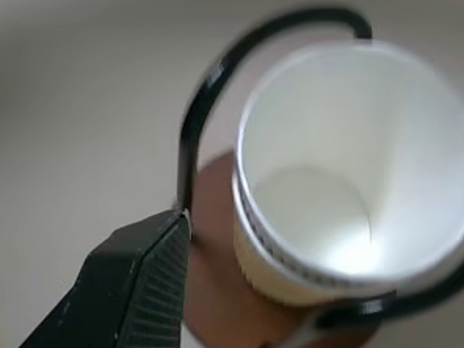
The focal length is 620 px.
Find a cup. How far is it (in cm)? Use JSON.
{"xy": [358, 184], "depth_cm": 26.5}
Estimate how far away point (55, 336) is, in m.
0.067
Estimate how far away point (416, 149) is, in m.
0.212
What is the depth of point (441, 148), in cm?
19.8
